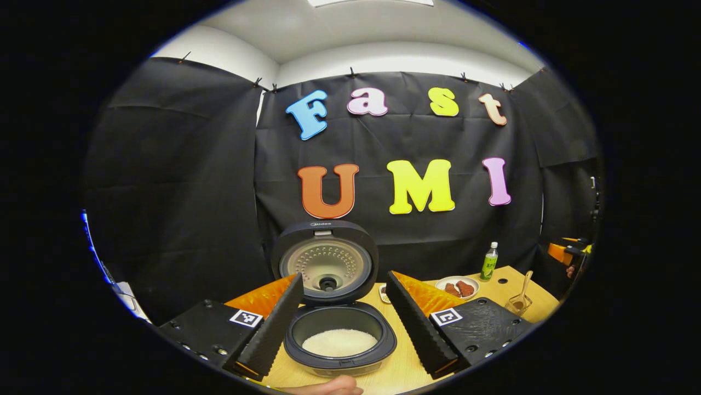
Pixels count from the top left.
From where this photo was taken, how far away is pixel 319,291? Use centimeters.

34.4

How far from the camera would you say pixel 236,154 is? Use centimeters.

74.8

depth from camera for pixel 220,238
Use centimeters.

65.4

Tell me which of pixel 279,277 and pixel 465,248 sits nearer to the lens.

pixel 279,277

